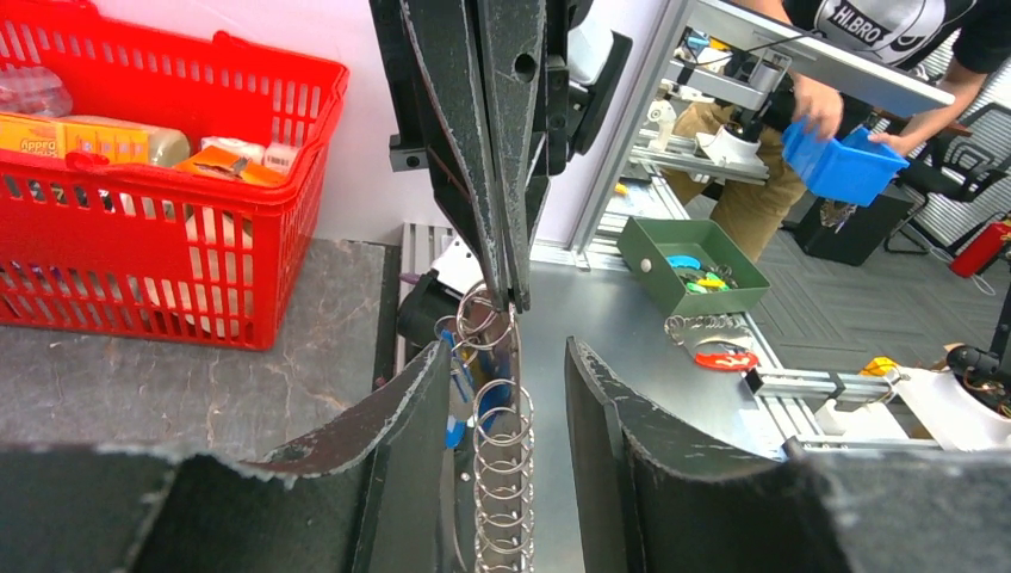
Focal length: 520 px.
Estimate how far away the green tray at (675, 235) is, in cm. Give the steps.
Physical size ~ 21.2 cm
Edges: (646, 219), (730, 312)
Size in pixels = sqrt((730 - 646)**2 + (312 - 219)**2) = 125 px
Distance = focal length * physical size / size in pixels = 520 * 21.2 / 125 = 88.2 cm
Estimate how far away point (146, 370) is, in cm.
53.2
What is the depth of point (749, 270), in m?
0.902
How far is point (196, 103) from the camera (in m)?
0.648
